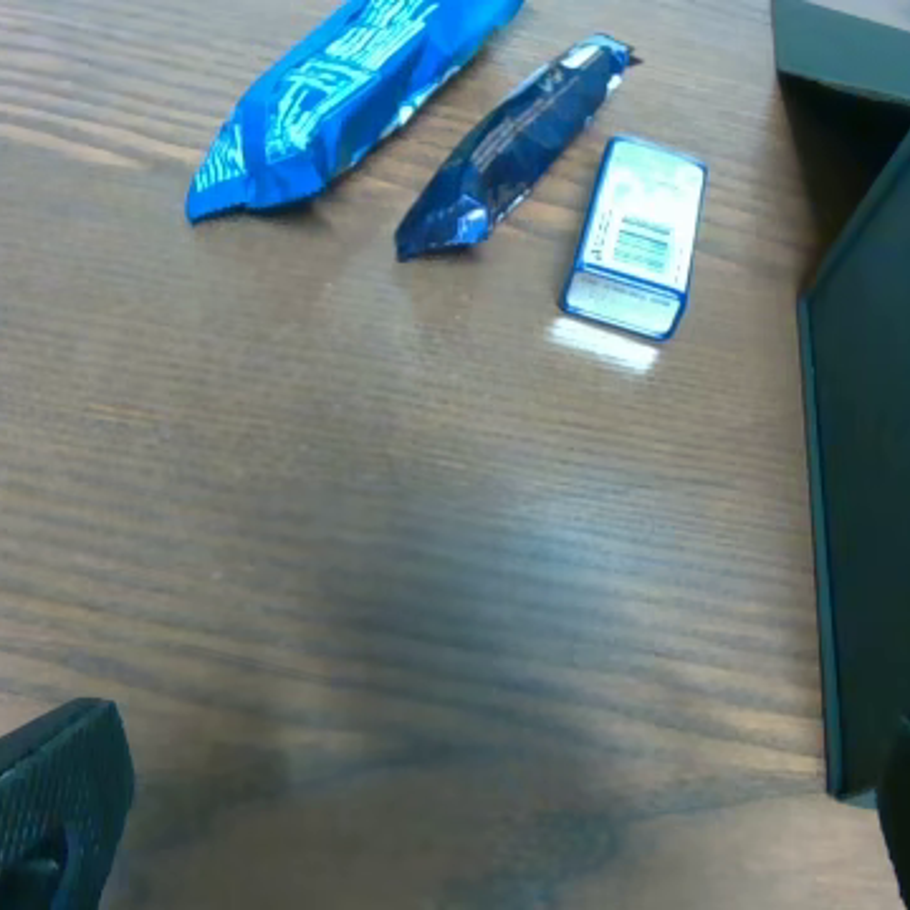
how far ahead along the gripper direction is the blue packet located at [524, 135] Around 24 cm forward.
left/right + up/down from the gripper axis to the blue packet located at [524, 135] Move 1 cm right and 5 cm up.
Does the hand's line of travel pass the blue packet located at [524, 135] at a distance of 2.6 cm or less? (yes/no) No.
